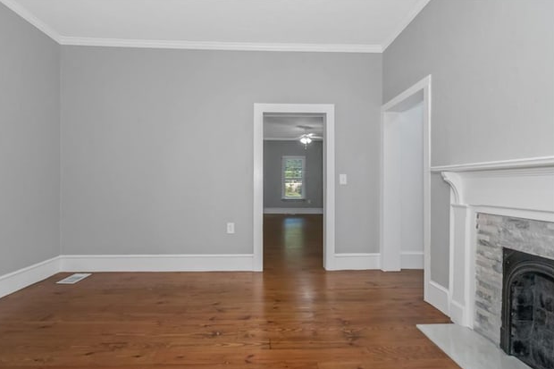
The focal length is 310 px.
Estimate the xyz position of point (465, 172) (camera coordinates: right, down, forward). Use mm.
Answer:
(1323, -81, 2173)

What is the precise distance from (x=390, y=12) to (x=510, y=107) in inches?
66.8

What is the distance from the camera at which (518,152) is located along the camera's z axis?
1.79m

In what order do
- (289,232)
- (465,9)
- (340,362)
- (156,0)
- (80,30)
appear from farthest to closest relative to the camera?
(289,232), (80,30), (156,0), (465,9), (340,362)

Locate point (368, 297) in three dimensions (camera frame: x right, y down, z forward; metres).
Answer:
(0.84, 1.05, 2.84)

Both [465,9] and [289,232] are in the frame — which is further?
[289,232]

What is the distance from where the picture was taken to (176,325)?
226 cm

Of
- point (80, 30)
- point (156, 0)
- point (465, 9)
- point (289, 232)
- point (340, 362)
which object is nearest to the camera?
point (340, 362)

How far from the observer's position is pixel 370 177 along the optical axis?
3.80m

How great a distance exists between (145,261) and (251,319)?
1.88 meters

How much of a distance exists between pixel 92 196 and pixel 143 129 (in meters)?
0.98

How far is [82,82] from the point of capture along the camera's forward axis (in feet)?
11.8

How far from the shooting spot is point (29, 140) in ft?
10.1

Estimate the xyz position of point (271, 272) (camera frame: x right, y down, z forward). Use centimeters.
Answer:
(-7, 105, 368)

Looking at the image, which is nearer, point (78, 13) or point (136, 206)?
point (78, 13)

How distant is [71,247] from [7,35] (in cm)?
225

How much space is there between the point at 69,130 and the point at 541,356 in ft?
15.0

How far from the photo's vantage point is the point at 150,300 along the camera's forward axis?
2748 millimetres

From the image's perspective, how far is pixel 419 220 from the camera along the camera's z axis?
3861 mm

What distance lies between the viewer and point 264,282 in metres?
3.27

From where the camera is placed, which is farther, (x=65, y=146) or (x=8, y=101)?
(x=65, y=146)

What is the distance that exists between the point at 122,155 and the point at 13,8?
165 cm

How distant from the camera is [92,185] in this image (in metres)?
3.60
